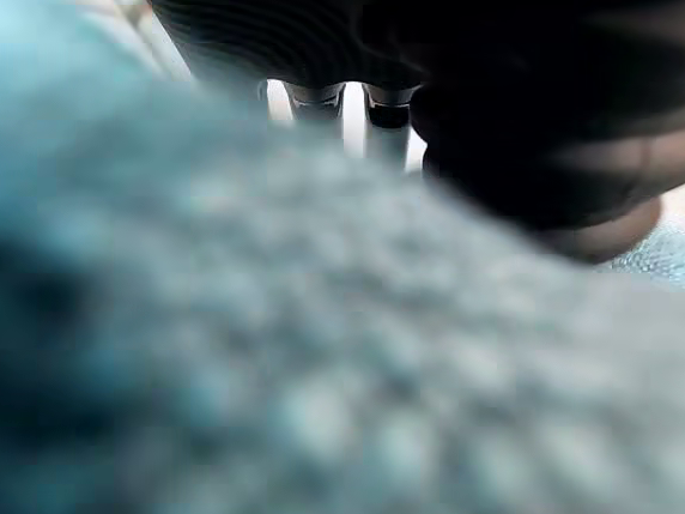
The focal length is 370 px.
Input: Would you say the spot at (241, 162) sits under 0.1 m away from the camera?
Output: Yes.
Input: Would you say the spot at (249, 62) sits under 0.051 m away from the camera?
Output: No.
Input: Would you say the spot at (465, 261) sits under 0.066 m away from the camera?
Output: Yes.
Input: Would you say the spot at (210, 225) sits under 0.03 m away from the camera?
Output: No.
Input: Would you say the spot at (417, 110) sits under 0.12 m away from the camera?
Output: Yes.
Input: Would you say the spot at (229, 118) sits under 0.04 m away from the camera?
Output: No.
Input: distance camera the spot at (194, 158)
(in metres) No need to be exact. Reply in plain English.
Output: About 0.08 m.
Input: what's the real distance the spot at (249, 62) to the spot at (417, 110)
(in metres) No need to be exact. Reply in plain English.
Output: 0.04 m
